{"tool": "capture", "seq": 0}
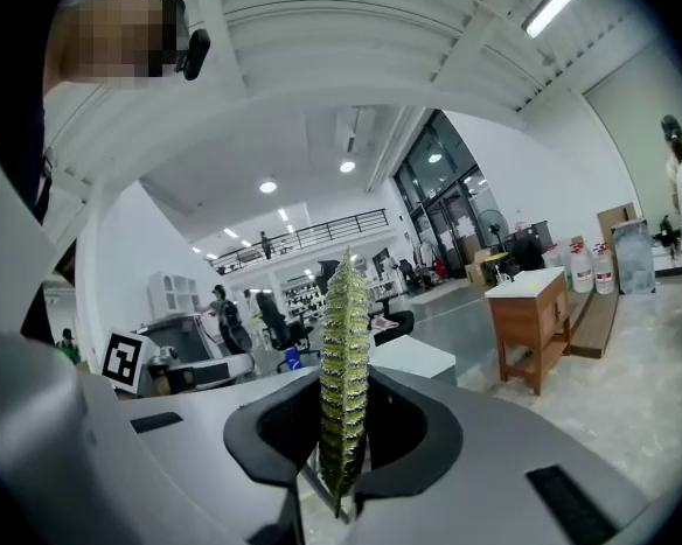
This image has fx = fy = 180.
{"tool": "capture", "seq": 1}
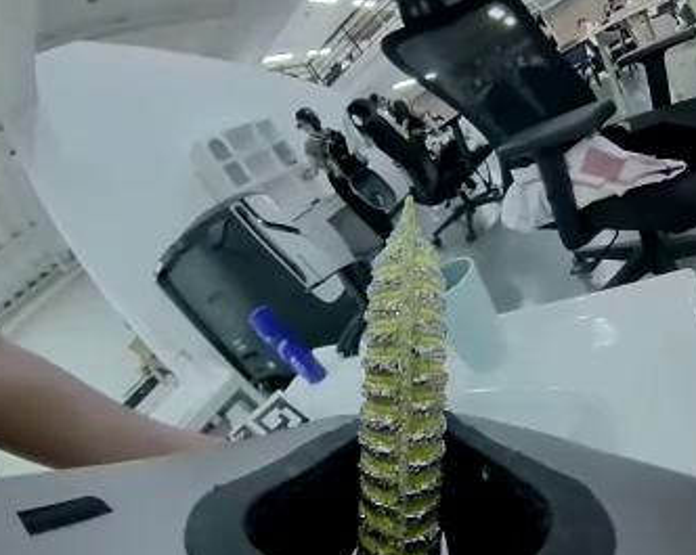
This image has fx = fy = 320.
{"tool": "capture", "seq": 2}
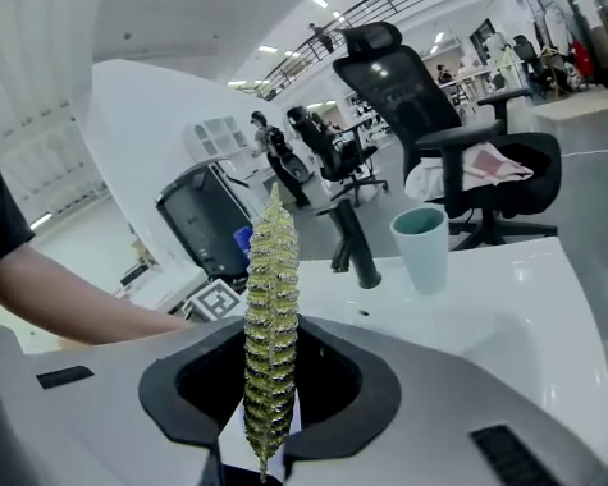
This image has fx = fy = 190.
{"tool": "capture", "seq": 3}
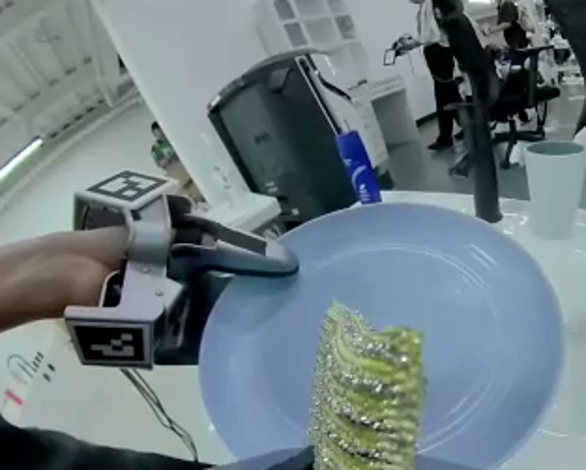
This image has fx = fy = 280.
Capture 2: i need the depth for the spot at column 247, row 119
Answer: roughly 3.2 m
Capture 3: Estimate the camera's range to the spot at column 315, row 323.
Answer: roughly 0.2 m
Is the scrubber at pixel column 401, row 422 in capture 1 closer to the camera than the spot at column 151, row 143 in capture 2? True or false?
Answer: true
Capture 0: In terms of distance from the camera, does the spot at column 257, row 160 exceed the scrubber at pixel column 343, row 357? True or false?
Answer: true
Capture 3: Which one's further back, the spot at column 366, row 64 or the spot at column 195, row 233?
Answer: the spot at column 366, row 64
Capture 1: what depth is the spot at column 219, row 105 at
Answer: roughly 3.1 m
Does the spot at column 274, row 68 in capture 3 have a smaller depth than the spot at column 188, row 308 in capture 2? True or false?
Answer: false
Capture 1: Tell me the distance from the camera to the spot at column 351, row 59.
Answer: roughly 5.1 m
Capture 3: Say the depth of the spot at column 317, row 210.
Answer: roughly 1.6 m
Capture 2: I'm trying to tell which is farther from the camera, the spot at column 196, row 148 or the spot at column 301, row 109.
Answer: the spot at column 196, row 148
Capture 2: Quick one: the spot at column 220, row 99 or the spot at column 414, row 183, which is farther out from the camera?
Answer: the spot at column 220, row 99
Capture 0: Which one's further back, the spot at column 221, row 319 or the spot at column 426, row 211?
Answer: the spot at column 426, row 211
